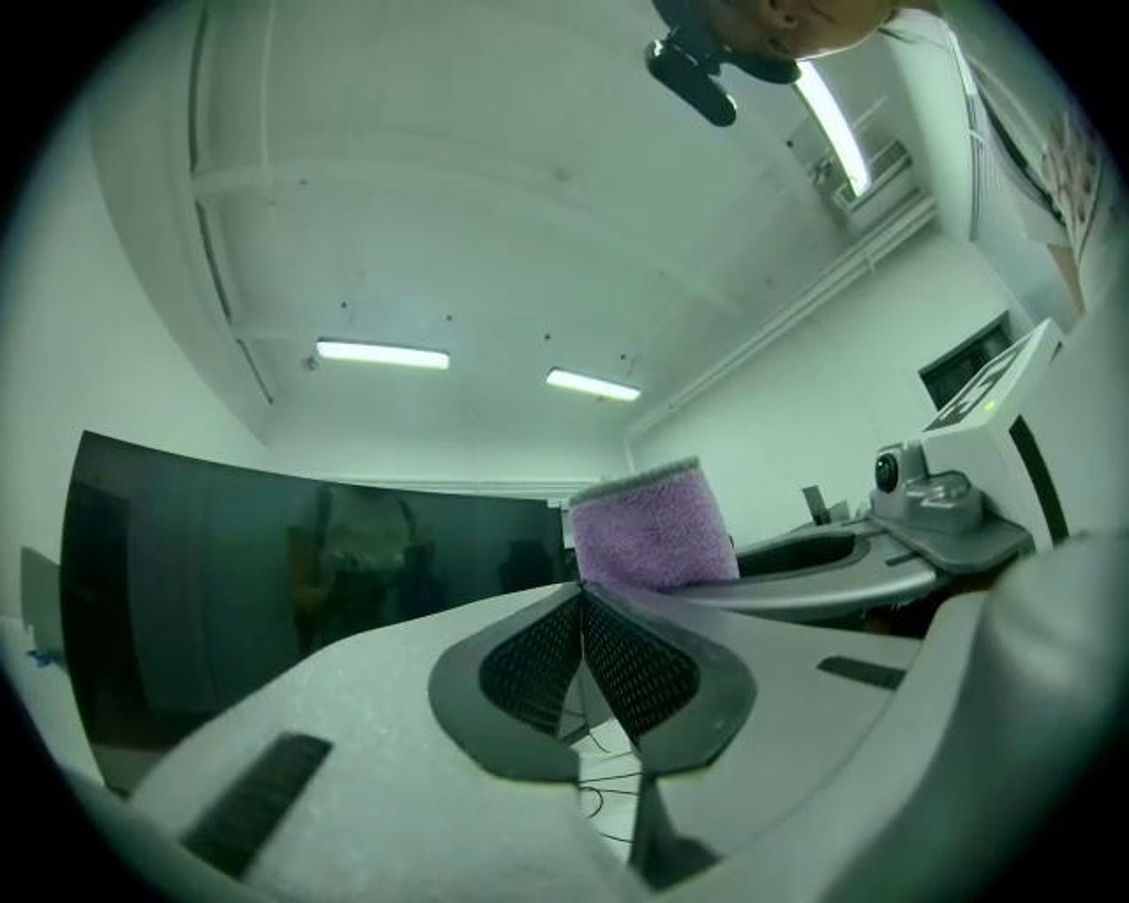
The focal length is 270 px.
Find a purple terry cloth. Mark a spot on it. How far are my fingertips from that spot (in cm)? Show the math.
Where the fingertips would meet: at (592, 573), depth ≈ 11.0 cm
Purple terry cloth: at (648, 531), depth ≈ 10.6 cm
Ahead = object depth - fingertip depth = 10.6 - 11.0 = -0.4 cm
Right of the fingertips ≈ 2.3 cm
Down from the fingertips ≈ -2.0 cm
Distance = sqrt(ahead^2 + right^2 + down^2) = sqrt((-0.4)^2 + 2.3^2 + (-2.0)^2) = 3.1 cm
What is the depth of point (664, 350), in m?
3.218
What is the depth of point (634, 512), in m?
0.109
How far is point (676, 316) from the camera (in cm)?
275.3
